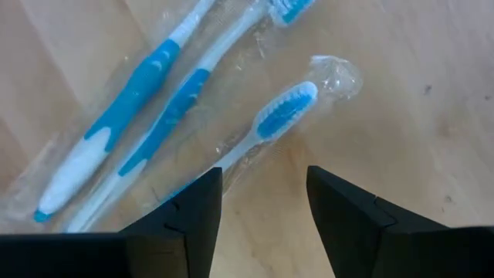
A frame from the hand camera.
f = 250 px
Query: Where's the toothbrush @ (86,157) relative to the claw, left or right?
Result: left
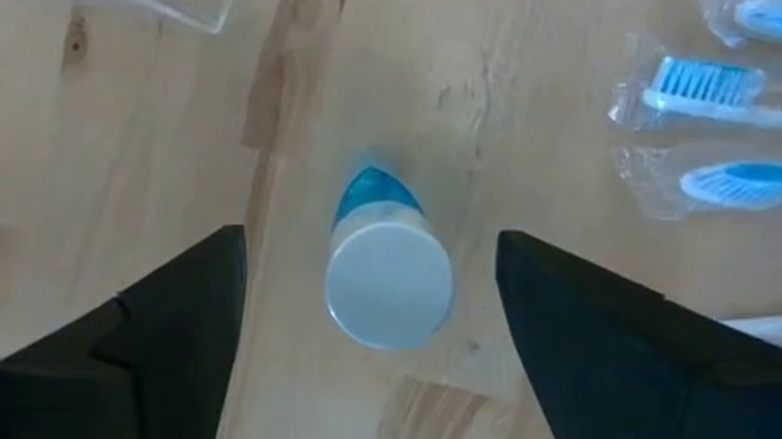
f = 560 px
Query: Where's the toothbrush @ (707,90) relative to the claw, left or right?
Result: right
